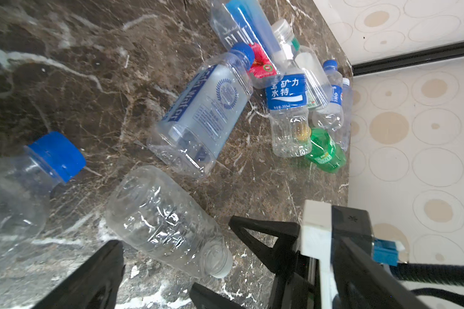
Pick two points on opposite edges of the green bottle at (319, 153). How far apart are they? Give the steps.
Real size: about 5.6 cm
Opposite edges: (311, 161), (334, 141)
Size in pixels = sqrt((334 - 311)^2 + (161 - 141)^2) = 30 px
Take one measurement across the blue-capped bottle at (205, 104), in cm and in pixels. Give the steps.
Real size: about 6.2 cm
Opposite edges: (182, 92), (236, 121)
Size in pixels = sqrt((236 - 182)^2 + (121 - 92)^2) = 61 px
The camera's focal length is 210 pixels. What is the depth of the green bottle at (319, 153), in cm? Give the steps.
Distance from the camera = focal length * real size / size in pixels = 210 * 5.6 / 30 = 39.2 cm
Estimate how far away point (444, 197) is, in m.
0.575
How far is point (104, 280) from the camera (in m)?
0.080
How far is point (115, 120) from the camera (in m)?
0.190
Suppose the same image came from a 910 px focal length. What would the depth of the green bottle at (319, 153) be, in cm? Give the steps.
Distance from the camera = focal length * real size / size in pixels = 910 * 5.6 / 30 = 169.9 cm
